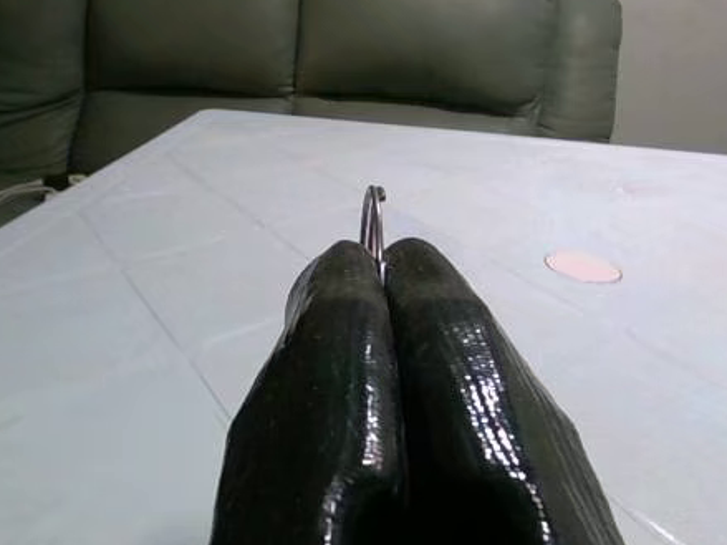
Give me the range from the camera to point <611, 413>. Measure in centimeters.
30.2 cm

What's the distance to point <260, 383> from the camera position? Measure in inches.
2.7 in

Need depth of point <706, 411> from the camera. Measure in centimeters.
31.0 cm

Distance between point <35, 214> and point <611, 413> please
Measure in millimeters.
383 mm

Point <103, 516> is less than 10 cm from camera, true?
nope

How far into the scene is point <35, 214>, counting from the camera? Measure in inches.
17.8 in

